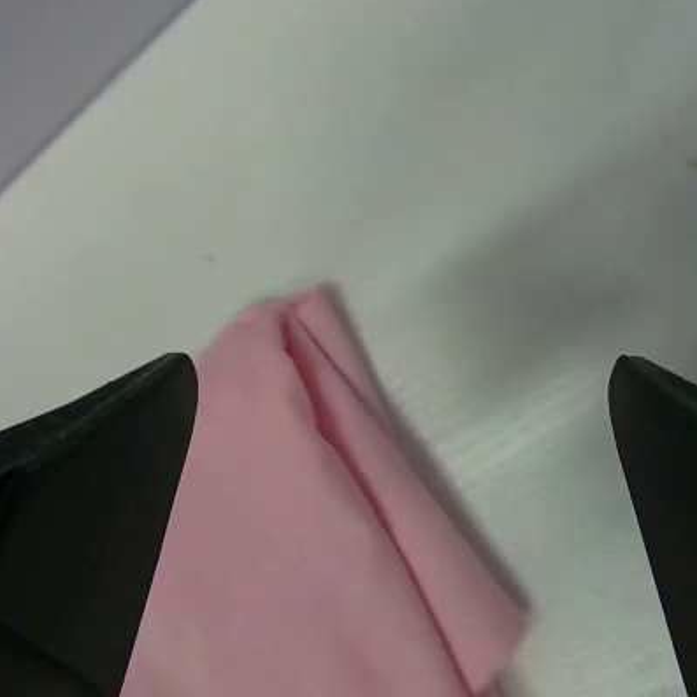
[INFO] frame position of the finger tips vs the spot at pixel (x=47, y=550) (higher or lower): higher
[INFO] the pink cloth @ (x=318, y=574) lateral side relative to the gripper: left
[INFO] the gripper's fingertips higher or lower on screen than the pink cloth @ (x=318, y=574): higher
